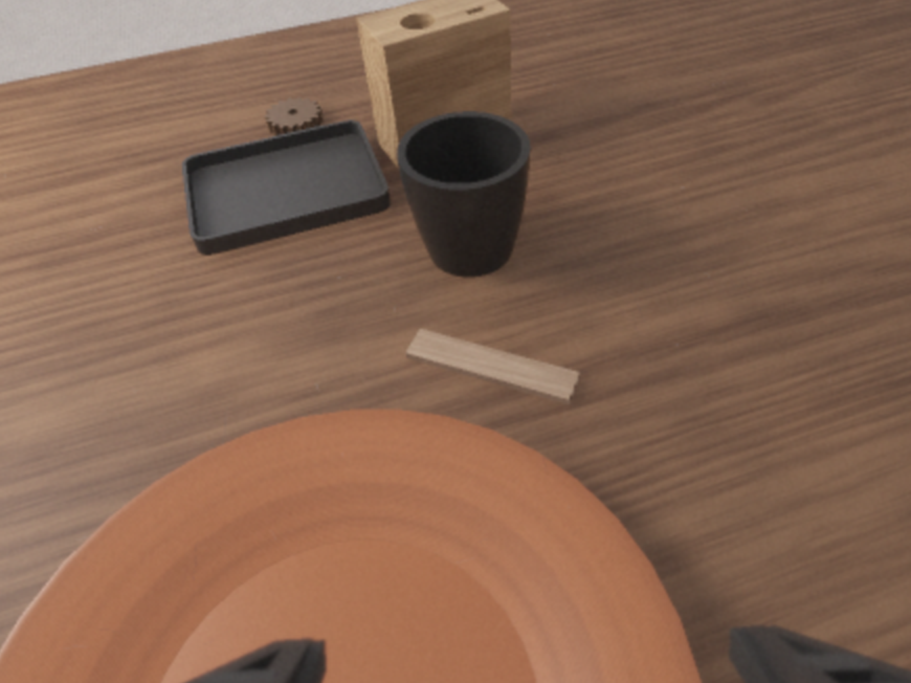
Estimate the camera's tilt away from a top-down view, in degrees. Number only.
41
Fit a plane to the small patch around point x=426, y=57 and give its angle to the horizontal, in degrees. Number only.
90
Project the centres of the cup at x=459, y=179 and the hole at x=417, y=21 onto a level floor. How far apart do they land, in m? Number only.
0.095
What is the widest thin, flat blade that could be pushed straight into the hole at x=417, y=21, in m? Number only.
0.019
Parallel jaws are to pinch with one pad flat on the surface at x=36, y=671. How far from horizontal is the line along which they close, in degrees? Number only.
68
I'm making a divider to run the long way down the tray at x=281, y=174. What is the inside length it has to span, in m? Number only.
0.104
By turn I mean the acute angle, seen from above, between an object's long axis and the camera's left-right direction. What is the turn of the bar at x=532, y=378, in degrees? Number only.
23
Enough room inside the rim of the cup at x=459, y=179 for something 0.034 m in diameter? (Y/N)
Y
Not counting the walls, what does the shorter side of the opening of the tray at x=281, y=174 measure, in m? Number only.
0.078
